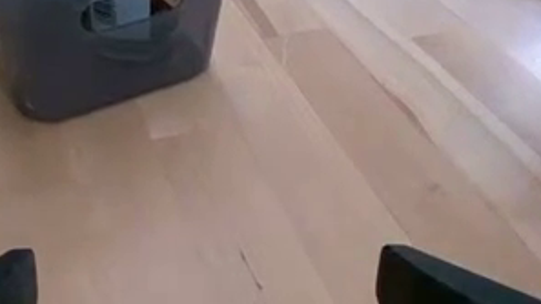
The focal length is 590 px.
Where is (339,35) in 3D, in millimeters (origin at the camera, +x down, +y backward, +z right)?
(-76, -413, 43)

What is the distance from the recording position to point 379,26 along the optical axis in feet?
1.40

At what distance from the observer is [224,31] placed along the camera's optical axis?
0.41 metres

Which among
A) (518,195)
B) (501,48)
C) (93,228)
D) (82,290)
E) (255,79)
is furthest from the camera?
(501,48)

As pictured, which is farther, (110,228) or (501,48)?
(501,48)

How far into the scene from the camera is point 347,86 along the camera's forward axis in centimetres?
36.8

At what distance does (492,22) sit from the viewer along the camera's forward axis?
442mm

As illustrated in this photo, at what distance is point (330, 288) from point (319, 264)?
1.3 centimetres

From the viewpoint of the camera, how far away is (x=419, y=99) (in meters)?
0.36

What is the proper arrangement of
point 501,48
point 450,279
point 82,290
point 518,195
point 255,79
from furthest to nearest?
point 501,48 → point 255,79 → point 518,195 → point 82,290 → point 450,279

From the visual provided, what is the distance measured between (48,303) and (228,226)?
0.286ft

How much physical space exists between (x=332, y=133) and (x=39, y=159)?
0.16 metres

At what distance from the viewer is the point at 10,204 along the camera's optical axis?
26.8 cm

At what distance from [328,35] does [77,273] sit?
243 mm

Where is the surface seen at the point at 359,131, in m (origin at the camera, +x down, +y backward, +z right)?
(-0.010, -0.336, 0.046)

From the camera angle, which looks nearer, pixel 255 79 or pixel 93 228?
pixel 93 228

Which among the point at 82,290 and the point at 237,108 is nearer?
the point at 82,290

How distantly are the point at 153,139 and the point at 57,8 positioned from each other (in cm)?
8.3

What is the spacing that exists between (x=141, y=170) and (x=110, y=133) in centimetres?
3.4

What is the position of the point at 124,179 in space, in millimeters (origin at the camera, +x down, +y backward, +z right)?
(13, -290, -72)

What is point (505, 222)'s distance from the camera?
295mm

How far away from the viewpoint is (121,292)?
239mm

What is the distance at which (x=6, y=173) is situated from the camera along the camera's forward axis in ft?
0.93
